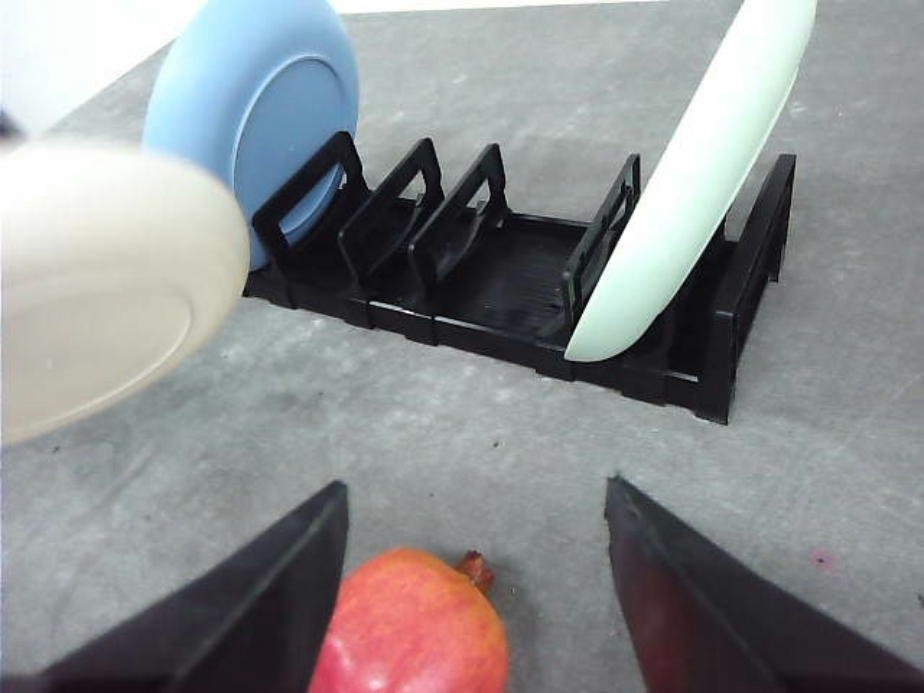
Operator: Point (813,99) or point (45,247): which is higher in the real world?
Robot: point (45,247)
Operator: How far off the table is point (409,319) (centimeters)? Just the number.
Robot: 1.8
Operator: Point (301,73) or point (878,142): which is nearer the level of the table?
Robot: point (878,142)
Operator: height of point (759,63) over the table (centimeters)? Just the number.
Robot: 17.5
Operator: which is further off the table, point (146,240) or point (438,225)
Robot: point (146,240)
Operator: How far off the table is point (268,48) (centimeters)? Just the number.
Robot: 15.9
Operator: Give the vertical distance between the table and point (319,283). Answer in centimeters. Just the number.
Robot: 1.9
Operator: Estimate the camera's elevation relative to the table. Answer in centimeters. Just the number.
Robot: 29.1
